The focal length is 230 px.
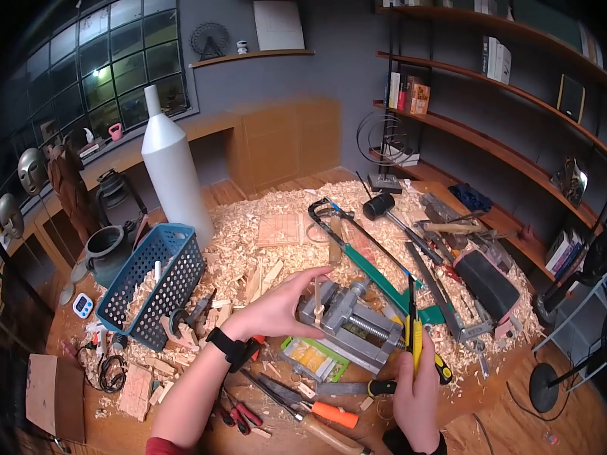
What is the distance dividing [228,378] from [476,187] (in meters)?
1.786

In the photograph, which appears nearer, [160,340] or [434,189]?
[160,340]

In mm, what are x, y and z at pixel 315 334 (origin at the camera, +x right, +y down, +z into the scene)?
(18, 159, 324)

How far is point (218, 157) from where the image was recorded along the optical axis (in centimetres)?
218.3

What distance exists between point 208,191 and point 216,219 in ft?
5.640

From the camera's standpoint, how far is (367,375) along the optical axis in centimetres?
35.2

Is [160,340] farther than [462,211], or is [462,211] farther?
[462,211]

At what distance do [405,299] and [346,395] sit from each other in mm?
230

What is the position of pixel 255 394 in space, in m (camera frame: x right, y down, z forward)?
(-0.087, 0.288, 0.327)

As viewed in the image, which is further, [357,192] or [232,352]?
[357,192]

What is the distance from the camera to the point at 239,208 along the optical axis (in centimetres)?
74.6

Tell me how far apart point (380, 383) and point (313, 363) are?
128 mm

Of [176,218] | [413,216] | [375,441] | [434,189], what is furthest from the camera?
[434,189]

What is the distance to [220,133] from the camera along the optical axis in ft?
6.502

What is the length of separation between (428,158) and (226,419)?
1755 mm

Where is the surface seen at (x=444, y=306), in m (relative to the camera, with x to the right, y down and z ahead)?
(0.308, 0.166, 0.421)

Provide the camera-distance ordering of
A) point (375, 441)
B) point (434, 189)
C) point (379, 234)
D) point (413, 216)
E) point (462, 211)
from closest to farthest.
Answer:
point (375, 441)
point (379, 234)
point (413, 216)
point (462, 211)
point (434, 189)

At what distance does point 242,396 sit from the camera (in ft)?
1.062

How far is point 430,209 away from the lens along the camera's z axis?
640mm

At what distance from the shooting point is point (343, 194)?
2.540 feet

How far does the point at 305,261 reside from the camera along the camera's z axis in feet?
1.786

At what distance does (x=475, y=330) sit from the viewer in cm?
37.2

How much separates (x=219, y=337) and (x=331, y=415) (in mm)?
219
